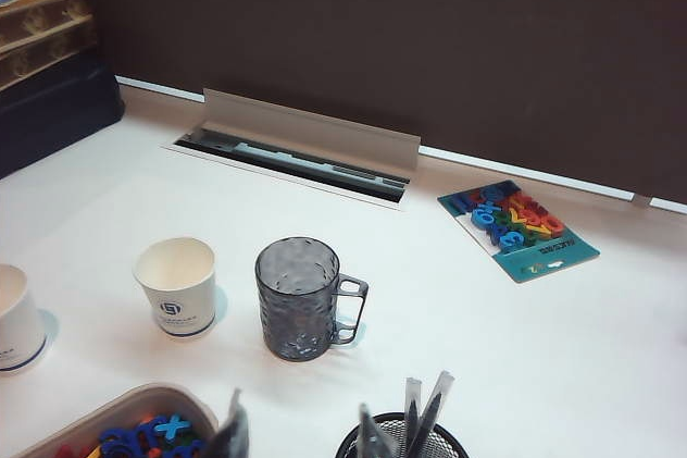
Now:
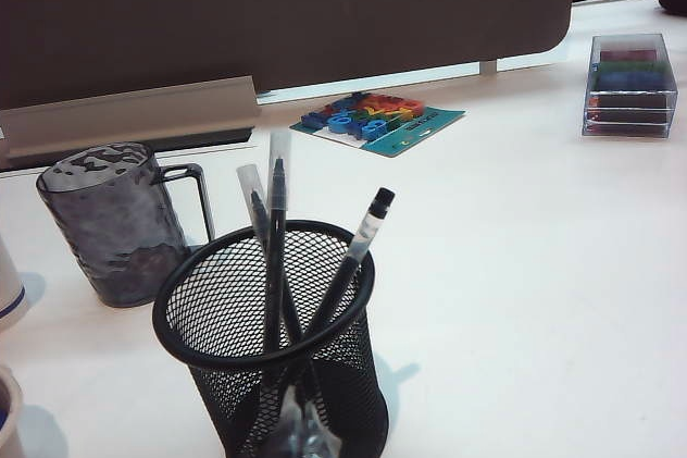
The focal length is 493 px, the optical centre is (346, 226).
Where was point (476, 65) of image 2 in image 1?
[630, 194]
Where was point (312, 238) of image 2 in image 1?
[441, 441]
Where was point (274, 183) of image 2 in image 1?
[430, 409]
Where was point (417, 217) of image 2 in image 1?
[519, 368]
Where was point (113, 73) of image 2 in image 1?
[307, 90]
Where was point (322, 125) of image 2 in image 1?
[466, 210]
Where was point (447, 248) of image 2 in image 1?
[533, 417]
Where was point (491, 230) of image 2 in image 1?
[575, 414]
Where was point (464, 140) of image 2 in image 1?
[587, 290]
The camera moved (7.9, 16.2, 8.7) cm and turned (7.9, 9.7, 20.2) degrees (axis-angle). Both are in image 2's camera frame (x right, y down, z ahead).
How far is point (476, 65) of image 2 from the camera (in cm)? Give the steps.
Match in image 1: (630, 194)
Lens distortion: small
Corrected for the turn = (630, 194) rotated by (-7.9, -9.7, -20.2) degrees = (513, 186)
Disparity in y = 186 - 65 = 121 px
Pixels from centre = 186 - 226 = -40 px
Depth = (focal length * move down - pixels from centre * move ahead) / disparity = (493 * 16.2 - (-40) * 8.7) / 121 = (7986.6 - (-348)) / 121 = 8334.6 / 121 = 68.9 cm
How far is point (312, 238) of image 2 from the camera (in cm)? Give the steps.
Match in image 1: (441, 441)
Lens distortion: small
Corrected for the turn = (441, 441) rotated by (-7.9, -9.7, -20.2) degrees = (444, 483)
Disparity in y = 483 - 238 = 245 px
Pixels from centre = 483 - 226 = 257 px
Depth = (focal length * move down - pixels from centre * move ahead) / disparity = (493 * 16.2 - 257 * 8.7) / 245 = (7986.6 - 2235.9) / 245 = 5750.7 / 245 = 23.5 cm
